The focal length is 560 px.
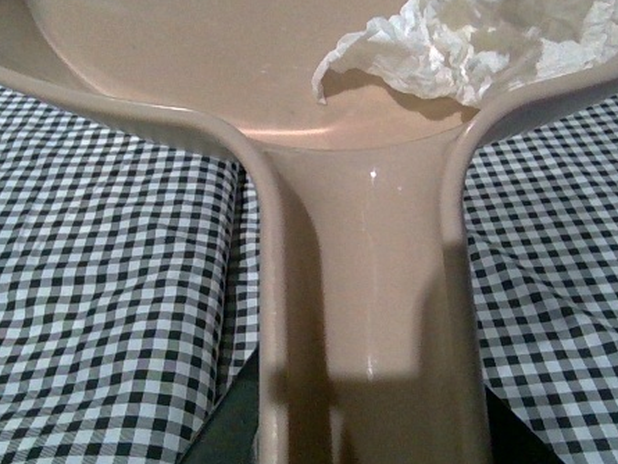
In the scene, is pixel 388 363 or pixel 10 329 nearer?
pixel 388 363

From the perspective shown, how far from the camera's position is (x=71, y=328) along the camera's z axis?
1.596 ft

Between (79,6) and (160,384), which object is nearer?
(79,6)

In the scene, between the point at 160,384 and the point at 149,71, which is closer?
the point at 149,71

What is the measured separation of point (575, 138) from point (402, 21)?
65.6cm

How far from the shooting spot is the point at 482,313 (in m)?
0.530

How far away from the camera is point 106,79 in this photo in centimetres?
16.1

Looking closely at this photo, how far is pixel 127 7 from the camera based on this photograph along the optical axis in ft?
0.542

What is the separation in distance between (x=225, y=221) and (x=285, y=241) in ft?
1.743

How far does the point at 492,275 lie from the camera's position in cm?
55.7

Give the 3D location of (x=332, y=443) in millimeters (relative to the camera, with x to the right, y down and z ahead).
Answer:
(3, 31, 80)

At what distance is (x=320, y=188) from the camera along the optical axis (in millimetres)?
99

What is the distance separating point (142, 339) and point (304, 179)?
39.5 cm

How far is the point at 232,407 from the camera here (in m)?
0.077

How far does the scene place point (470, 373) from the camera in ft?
0.241

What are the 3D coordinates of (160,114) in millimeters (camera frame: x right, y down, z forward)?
(-23, -18, 86)

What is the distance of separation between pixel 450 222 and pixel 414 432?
3.0 centimetres

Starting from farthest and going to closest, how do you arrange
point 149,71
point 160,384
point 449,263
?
point 160,384, point 149,71, point 449,263

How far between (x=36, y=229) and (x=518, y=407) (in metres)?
0.491

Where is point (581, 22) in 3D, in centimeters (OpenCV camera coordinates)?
(6.1, -4.7, 12.5)

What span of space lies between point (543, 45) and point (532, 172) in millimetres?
588

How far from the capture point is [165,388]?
42.7cm

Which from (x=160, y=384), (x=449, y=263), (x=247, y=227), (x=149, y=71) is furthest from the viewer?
(x=247, y=227)
